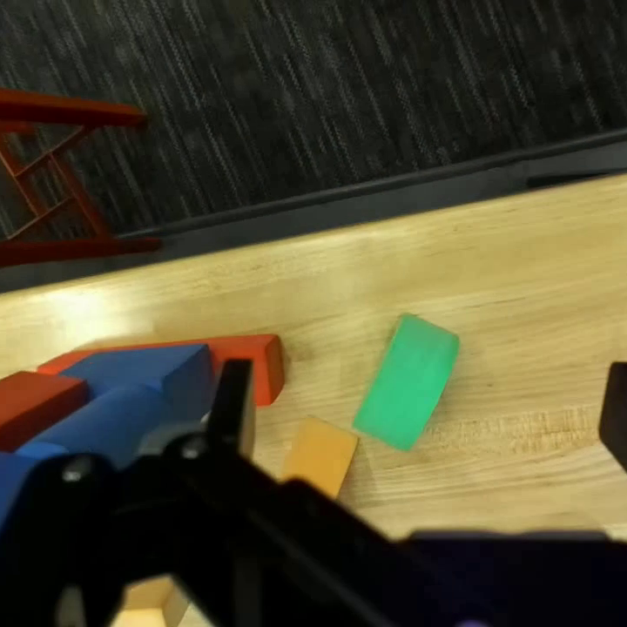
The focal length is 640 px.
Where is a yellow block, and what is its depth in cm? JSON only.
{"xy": [322, 449], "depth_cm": 41.3}
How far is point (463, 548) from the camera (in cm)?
9.4
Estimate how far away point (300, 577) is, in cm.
8.2
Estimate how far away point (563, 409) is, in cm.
39.3
